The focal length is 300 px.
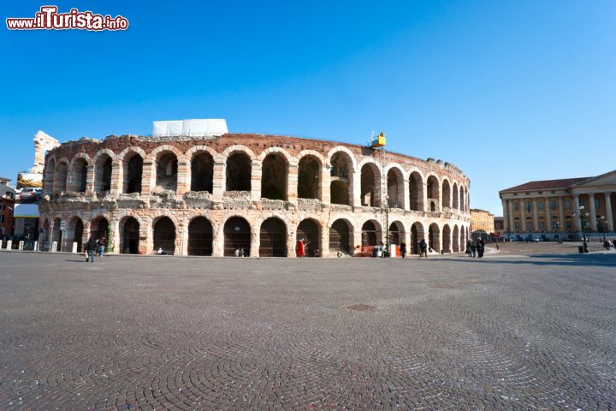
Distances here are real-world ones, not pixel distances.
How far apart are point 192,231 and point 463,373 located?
76.9 ft

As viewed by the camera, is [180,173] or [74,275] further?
[180,173]

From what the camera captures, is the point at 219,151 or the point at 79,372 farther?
the point at 219,151

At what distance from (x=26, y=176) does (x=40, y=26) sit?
49.5 metres

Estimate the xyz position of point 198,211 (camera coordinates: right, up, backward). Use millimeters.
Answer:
(-8539, -435, -23438)

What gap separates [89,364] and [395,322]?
478cm

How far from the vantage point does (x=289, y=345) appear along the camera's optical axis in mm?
4402

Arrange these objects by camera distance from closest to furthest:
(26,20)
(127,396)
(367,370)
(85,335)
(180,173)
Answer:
(127,396) < (367,370) < (85,335) < (26,20) < (180,173)

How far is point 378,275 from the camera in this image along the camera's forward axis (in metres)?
12.9

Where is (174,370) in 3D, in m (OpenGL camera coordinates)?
(-1.59, -1.97, -3.58)

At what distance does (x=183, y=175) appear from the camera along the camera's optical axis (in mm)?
24109

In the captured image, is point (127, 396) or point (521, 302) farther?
point (521, 302)

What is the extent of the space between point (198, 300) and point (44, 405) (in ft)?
14.8

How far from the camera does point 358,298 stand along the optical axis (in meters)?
7.88

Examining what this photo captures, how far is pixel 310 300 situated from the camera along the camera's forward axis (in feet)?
25.0

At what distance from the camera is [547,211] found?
77.9 metres

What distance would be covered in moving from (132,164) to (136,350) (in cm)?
2772

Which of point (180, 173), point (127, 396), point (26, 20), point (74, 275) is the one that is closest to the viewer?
point (127, 396)

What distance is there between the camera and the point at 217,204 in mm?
23375

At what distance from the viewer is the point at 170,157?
86.8ft

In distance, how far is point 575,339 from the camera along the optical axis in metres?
4.77

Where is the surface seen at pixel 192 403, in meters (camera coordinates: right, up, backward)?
(-1.10, -1.90, -2.87)

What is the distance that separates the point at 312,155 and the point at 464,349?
72.8ft
